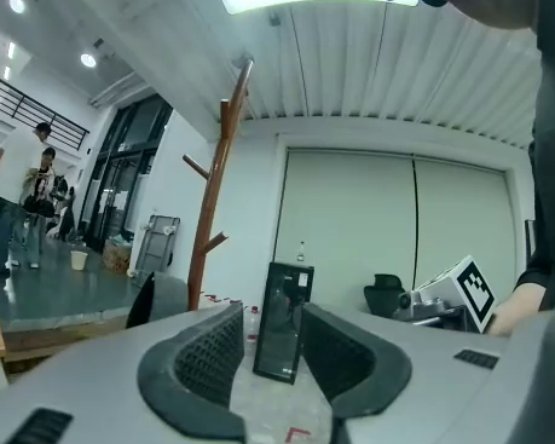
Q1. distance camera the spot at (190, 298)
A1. The depth is 36.7cm.

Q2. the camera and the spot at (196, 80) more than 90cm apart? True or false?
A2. true

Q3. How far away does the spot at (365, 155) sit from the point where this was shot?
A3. 229.9cm.

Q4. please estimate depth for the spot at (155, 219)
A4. 254.0cm.

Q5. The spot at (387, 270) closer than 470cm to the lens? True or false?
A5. true

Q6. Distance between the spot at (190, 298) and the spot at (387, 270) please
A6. Straight line: 223.5cm.

